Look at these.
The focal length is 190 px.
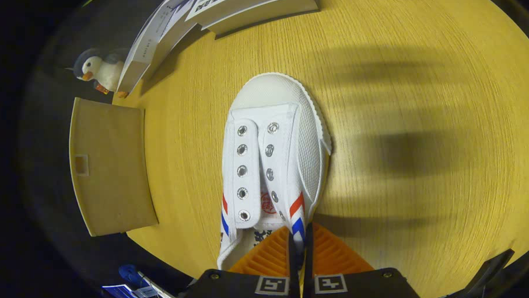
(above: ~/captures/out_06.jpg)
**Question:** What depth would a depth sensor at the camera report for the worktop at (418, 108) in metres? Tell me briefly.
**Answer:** Around 0.128 m.

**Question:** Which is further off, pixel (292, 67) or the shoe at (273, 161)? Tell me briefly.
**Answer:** Looks like pixel (292, 67).

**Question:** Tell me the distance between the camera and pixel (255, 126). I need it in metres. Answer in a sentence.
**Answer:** Its depth is about 0.150 m.

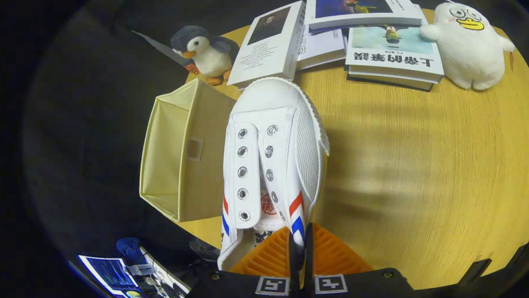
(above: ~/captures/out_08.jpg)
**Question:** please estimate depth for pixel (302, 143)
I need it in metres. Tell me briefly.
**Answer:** Estimated at 0.129 m.

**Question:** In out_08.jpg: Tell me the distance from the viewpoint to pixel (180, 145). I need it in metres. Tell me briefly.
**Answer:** About 0.492 m from the camera.

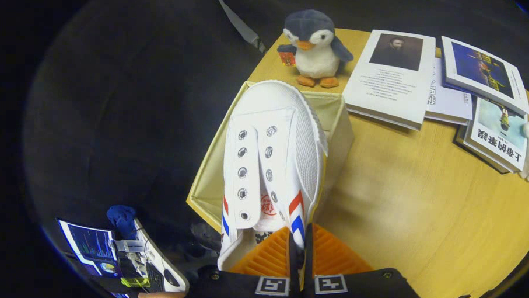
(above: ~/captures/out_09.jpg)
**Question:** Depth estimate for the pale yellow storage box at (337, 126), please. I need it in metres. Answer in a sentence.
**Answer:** Its depth is about 0.236 m.

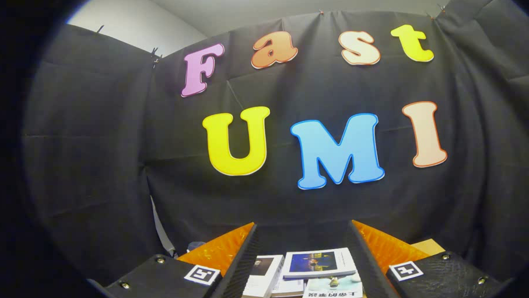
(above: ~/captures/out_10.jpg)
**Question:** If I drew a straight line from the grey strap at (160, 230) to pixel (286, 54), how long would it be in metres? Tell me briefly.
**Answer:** Looks like 1.450 m.

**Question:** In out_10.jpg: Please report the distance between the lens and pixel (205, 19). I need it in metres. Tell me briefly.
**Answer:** 1.811 m, roughly.

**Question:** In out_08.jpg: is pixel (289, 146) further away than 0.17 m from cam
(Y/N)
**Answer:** N

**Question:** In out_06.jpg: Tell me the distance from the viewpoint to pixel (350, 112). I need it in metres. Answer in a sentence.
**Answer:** That's 0.160 m.

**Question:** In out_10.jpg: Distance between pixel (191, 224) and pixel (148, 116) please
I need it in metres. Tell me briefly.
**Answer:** Estimated: 0.818 m.

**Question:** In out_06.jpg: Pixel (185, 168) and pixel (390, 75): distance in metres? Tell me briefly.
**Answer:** Roughly 0.293 m in a straight line.

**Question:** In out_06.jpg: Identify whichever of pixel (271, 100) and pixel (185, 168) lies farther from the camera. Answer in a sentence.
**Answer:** Pixel (185, 168) is the farther one.

